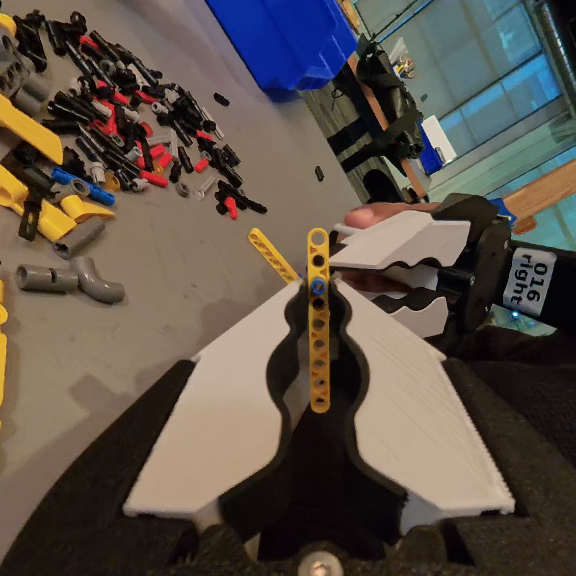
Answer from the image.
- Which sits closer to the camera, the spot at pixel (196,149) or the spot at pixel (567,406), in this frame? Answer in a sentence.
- The spot at pixel (567,406) sits closer.
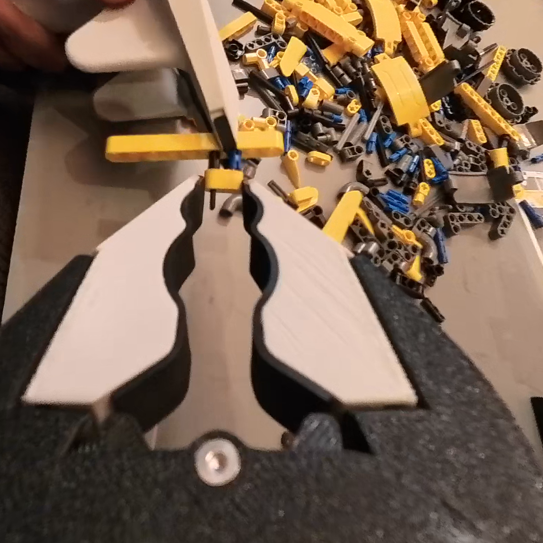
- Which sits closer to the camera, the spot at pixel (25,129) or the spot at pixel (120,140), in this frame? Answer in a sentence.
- The spot at pixel (120,140) sits closer.
